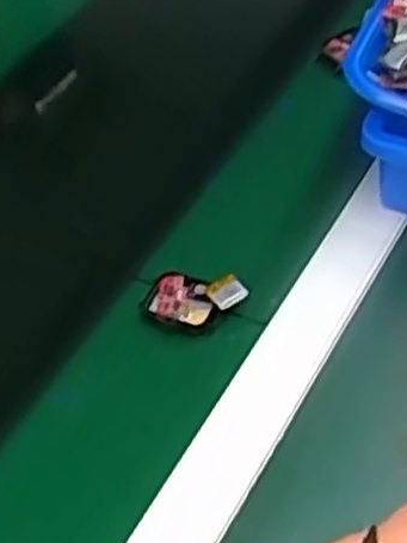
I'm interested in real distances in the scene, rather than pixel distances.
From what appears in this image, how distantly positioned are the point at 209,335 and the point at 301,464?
0.107 metres

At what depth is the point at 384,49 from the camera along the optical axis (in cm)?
54.8

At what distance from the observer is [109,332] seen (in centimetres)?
54.0

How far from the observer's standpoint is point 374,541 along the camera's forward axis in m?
0.322

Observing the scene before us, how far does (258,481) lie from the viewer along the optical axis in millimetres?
452

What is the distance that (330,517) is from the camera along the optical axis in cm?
44.0

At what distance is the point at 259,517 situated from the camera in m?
0.439

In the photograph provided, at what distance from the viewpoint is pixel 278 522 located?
439mm

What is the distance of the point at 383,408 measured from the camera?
0.485 meters

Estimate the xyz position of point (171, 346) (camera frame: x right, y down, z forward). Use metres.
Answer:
(-0.019, 0.044, 0.528)

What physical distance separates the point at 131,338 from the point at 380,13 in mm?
246

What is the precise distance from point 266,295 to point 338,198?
7.5 centimetres

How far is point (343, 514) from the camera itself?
17.38 inches

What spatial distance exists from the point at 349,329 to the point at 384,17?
19.1cm

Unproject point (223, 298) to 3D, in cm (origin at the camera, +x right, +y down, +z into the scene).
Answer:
(1.2, 1.7, 53.7)

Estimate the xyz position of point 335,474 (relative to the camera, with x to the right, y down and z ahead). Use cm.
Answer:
(6.8, 10.4, 45.5)

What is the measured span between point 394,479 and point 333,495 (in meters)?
0.033
